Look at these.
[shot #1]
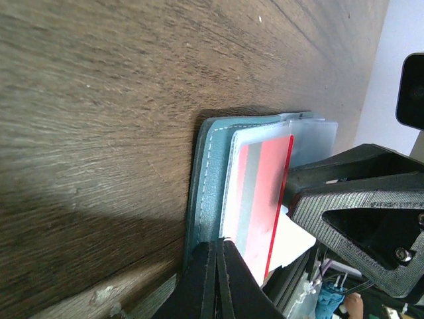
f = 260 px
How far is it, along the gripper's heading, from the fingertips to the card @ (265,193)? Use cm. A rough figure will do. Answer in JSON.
{"result_cm": 3}
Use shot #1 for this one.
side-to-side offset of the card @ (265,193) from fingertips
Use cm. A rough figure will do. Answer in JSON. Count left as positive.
{"left_cm": -2}
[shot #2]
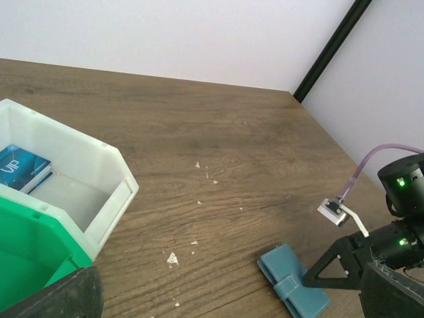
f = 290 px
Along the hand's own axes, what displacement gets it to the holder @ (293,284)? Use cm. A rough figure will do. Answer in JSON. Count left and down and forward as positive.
{"left_cm": -9, "down_cm": 23, "forward_cm": 23}
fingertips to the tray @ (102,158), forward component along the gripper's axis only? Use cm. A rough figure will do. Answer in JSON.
{"result_cm": 26}
